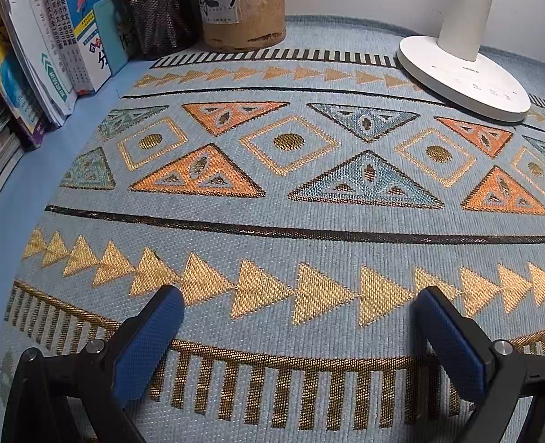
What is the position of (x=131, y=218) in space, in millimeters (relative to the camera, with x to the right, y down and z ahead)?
(-82, -1, 146)

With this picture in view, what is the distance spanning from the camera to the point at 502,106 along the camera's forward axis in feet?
0.53

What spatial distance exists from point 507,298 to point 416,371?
65 mm

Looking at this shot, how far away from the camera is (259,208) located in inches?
5.62

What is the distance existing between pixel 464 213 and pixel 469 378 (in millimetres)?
104

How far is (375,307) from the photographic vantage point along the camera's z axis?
0.360ft

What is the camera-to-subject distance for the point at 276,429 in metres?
0.09

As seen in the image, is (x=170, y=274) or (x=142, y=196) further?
(x=142, y=196)

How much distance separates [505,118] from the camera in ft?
0.54

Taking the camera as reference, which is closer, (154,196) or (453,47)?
(154,196)

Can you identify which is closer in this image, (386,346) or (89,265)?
(386,346)

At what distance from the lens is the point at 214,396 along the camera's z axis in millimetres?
95

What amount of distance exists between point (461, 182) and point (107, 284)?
21.3 centimetres

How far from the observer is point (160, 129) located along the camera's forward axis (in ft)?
0.62

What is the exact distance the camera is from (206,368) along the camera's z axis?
101 millimetres

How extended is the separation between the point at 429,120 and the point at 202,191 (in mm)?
170

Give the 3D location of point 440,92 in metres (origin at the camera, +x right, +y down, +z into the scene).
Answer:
(0.142, -0.110, 0.185)

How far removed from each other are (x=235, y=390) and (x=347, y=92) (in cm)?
21.2

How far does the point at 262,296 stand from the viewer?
0.386 ft

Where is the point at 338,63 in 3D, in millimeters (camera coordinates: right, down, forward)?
(60, -150, 226)

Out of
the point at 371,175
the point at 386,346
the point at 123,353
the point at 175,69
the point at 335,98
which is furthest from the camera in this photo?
the point at 175,69

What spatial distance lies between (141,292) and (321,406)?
0.314 ft

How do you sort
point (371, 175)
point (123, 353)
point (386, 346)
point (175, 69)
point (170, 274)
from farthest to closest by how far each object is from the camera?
point (175, 69) → point (371, 175) → point (170, 274) → point (386, 346) → point (123, 353)
